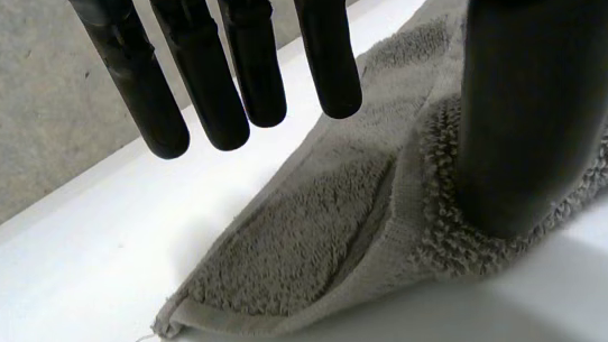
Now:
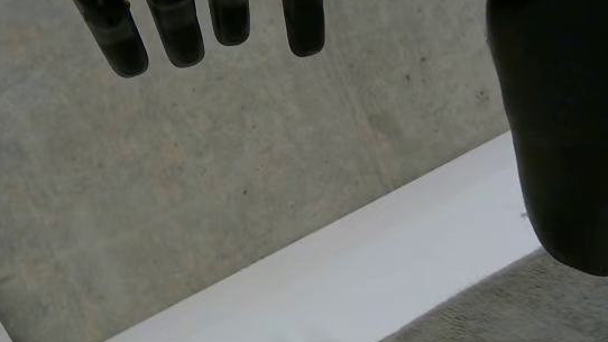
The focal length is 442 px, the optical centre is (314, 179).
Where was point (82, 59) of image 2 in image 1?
out of view
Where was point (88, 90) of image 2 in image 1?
out of view
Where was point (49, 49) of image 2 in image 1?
out of view
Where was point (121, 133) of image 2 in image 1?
out of view
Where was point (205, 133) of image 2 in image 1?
[19, 5]
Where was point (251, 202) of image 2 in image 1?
[97, 85]
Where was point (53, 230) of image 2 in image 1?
out of view
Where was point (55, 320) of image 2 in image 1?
out of view
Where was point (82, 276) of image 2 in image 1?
out of view
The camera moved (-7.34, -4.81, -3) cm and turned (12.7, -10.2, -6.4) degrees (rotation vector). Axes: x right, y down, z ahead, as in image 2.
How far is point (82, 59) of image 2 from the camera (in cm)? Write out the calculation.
Match in image 1: out of view, so can't triangulate
Depth by eye ≈ 58.3 cm
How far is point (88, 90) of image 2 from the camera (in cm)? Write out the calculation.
Match in image 1: out of view, so can't triangulate
Depth by eye ≈ 58.7 cm
